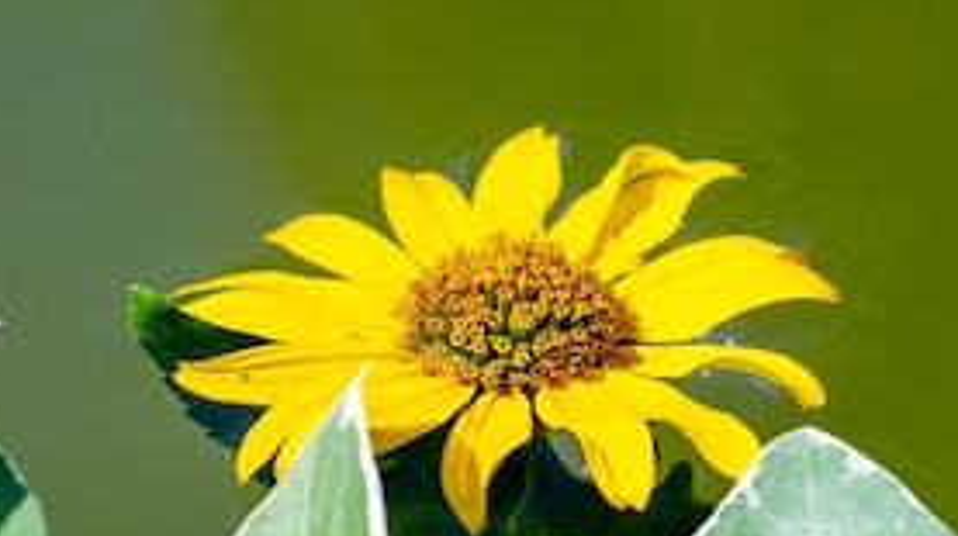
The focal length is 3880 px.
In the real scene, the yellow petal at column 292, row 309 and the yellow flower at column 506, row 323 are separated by 2.1 cm, point to point.
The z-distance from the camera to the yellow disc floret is 37.8 cm.
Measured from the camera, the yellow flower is 37.8 cm away.
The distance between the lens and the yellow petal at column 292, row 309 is 38.1 cm.
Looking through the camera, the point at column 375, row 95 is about 43.6 cm away.
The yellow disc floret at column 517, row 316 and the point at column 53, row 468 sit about 5.3 cm from each other.
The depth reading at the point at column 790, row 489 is 34.3 cm.
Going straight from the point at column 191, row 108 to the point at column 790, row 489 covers 11.9 cm.
